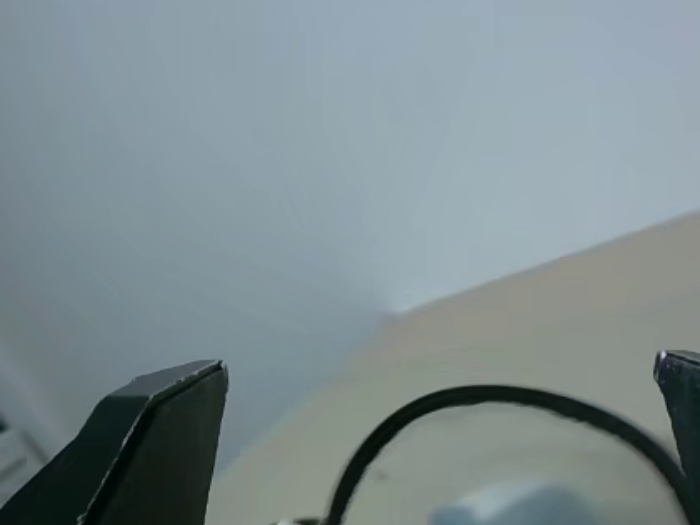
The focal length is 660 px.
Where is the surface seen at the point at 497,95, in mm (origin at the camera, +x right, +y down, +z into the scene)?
(162, -182, 732)

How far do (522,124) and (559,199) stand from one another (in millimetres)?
95

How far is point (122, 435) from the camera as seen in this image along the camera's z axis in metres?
0.069

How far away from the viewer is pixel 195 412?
88mm

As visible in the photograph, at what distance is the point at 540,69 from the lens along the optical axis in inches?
27.27

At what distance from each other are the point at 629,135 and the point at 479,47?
0.182m

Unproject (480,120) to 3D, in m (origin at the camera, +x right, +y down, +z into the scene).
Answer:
(0.149, -0.160, 0.757)

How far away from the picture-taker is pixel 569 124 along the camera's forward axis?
2.305 feet

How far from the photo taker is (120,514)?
0.064 metres

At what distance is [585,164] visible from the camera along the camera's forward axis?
71.4 centimetres

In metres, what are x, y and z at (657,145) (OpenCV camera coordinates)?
(0.309, -0.117, 0.662)

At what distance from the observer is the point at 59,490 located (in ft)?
0.205

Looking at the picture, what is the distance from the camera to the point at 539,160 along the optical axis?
0.741m

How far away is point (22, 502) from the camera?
2.45 inches
